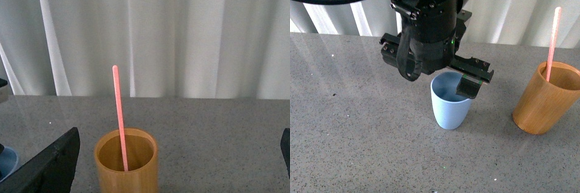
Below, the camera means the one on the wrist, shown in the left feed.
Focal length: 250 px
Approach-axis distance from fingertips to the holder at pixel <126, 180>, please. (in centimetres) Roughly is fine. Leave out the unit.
11
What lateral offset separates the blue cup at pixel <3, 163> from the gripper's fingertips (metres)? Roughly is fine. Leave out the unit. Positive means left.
+0.22
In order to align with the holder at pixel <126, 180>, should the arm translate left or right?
left
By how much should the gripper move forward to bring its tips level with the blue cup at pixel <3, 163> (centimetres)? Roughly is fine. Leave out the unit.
16
